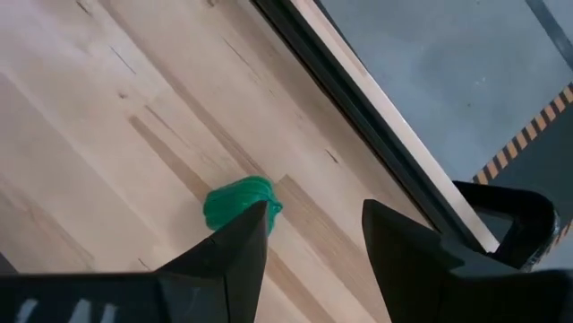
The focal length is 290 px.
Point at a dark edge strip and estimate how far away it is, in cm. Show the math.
Pixel: (281, 14)
Edges: (358, 133), (379, 116)
Apparent span = sqrt((379 - 358)^2 + (133 - 116)^2) = 27 px
True span: about 2.3 cm
Depth = focal length * true span / apparent span = 290 * 2.3 / 27 = 24.7 cm
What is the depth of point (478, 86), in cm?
125.5
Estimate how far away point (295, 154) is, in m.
0.252
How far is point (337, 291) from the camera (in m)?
0.259
